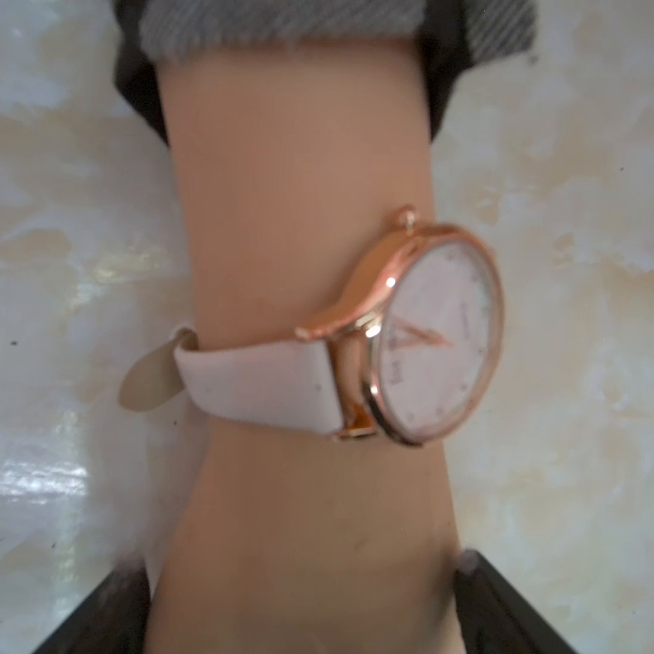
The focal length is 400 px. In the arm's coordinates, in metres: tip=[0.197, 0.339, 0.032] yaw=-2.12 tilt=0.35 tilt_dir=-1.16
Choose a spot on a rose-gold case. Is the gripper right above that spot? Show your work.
Rose-gold case: at (361, 298)
Where the gripper would land: (279, 528)
Gap right in the picture ≈ 0.006 m
Gap up in the picture ≈ 0.063 m
Picture right, in the arm's axes = (cos(yaw), sin(yaw)) = (cos(-2.12), sin(-2.12)) = (-0.522, -0.853)
Picture up, in the arm's axes = (-sin(yaw), cos(yaw)) = (0.853, -0.522)
Move = gap right × picture right + gap up × picture up = 0.006 × (-0.522, -0.853) + 0.063 × (0.853, -0.522) = (0.051, -0.038) m
New position = tip + move = (0.197, 0.339) + (0.051, -0.038) = (0.248, 0.301) m
Length of the move = √(0.051² + (-0.038)²) = 0.064 m
Lined up (within 0.02 m)? 0.064 ≥ 0.02, so no
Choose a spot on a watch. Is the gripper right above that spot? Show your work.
Watch: at (385, 366)
Where the gripper would land: (279, 528)
Gap right in the picture ≈ 0.009 m
Gap up in the picture ≈ 0.054 m
Picture right, in the arm's axes = (cos(yaw), sin(yaw)) = (cos(-2.12), sin(-2.12)) = (-0.522, -0.853)
Picture up, in the arm's axes = (-sin(yaw), cos(yaw)) = (0.853, -0.522)
Move = gap right × picture right + gap up × picture up = 0.009 × (-0.522, -0.853) + 0.054 × (0.853, -0.522) = (0.041, -0.036) m
New position = tip + move = (0.197, 0.339) + (0.041, -0.036) = (0.238, 0.303) m
Length of the move = √(0.041² + (-0.036)²) = 0.055 m
Lined up (within 0.02 m)? 0.055 ≥ 0.02, so no
